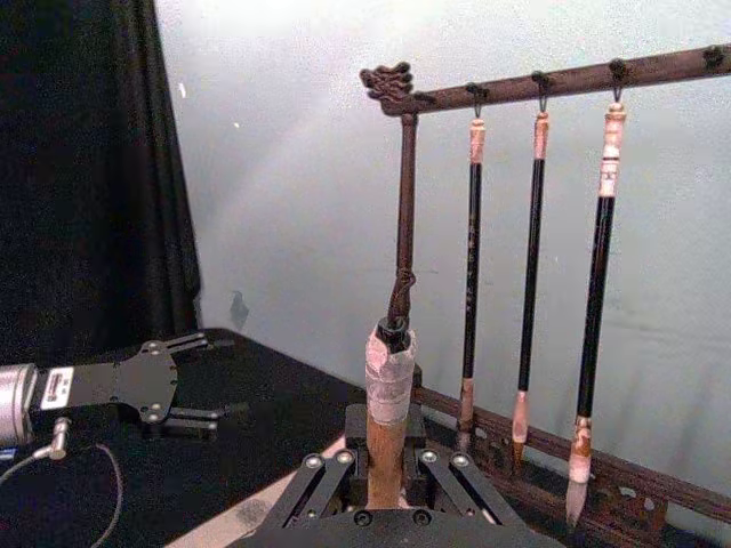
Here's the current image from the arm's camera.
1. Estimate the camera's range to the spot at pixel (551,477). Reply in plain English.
Roughly 42.8 cm.
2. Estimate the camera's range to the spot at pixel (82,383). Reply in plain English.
Roughly 33.6 cm.
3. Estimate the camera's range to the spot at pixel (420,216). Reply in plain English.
Roughly 50.5 cm.
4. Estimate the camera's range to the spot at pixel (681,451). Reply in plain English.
Roughly 36.1 cm.
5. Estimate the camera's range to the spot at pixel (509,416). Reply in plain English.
Roughly 46.8 cm.
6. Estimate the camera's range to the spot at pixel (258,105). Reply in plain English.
Roughly 68.2 cm.
